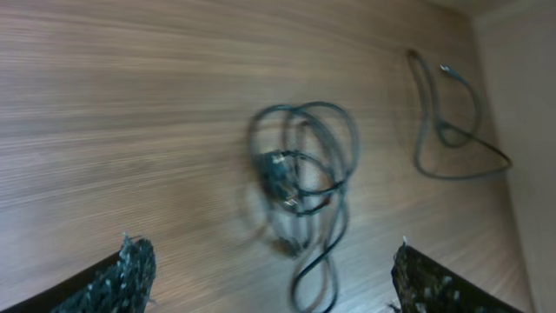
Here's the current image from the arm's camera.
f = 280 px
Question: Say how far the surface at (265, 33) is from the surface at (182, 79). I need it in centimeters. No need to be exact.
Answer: 12 centimeters

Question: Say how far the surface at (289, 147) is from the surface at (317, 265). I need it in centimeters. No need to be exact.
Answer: 14 centimeters

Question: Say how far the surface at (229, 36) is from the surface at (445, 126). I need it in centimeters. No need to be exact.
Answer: 46 centimeters

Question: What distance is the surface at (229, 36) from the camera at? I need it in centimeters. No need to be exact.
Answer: 31 centimeters

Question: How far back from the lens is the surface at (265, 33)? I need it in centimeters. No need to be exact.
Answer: 34 centimeters

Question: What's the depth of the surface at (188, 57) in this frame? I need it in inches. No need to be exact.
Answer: 11 inches

